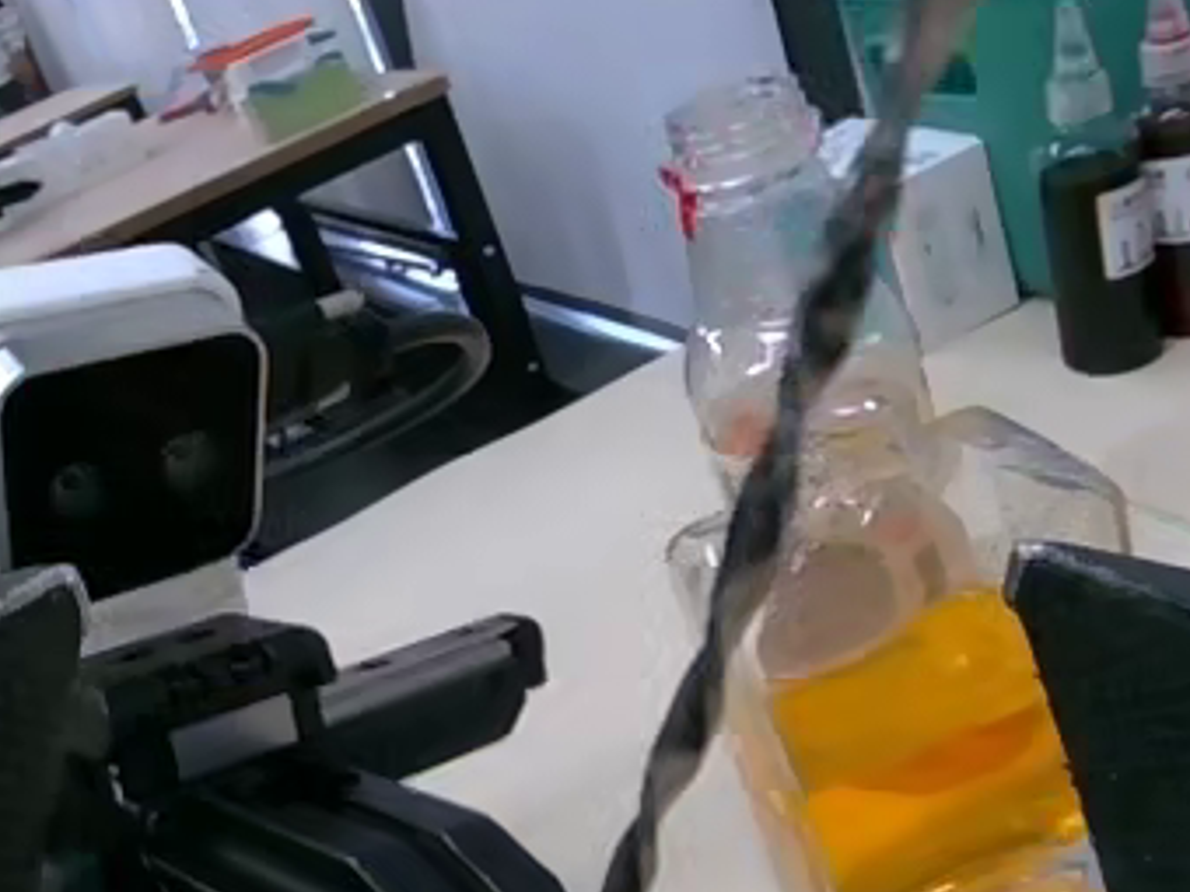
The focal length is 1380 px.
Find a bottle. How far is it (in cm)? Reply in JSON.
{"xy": [1097, 197], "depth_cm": 51.2}
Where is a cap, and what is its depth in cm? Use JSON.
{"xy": [1174, 57], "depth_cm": 50.7}
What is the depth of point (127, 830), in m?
0.182
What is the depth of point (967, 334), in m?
0.617
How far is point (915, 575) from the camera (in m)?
0.300
